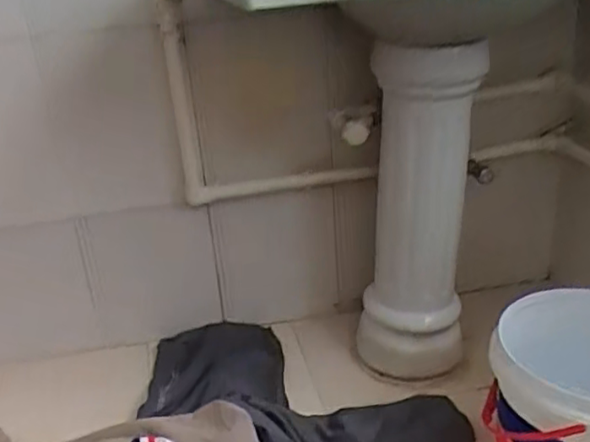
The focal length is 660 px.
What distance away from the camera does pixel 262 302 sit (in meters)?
1.472

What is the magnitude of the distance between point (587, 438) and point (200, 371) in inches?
27.05

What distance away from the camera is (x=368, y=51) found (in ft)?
3.204

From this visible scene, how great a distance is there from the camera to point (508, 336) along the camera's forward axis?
38.05 inches

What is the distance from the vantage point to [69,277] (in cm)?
145.2

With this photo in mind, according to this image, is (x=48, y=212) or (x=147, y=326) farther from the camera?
(x=147, y=326)

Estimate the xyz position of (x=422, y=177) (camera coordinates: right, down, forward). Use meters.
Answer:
(0.209, -0.071, 1.091)

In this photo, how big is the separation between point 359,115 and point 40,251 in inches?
28.95

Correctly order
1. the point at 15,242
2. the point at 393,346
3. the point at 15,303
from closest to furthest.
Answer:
the point at 393,346
the point at 15,242
the point at 15,303

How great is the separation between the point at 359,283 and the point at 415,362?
0.212 m

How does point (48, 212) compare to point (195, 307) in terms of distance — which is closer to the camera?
point (48, 212)

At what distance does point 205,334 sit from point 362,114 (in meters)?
0.528

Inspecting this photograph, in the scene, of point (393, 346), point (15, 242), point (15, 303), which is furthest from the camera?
point (15, 303)

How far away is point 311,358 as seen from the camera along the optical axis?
139.7 cm

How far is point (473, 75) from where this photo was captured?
3.256ft

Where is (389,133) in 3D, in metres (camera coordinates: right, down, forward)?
(0.156, -0.144, 1.091)

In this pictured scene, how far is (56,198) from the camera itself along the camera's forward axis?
1200mm

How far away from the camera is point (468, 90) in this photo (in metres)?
1.009

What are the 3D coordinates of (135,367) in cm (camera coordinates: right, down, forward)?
(-32.7, 30.1, 134.7)

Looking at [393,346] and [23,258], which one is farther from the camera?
[23,258]

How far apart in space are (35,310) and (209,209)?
56.4 centimetres

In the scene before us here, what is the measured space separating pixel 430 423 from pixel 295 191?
0.480m

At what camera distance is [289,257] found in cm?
139.0
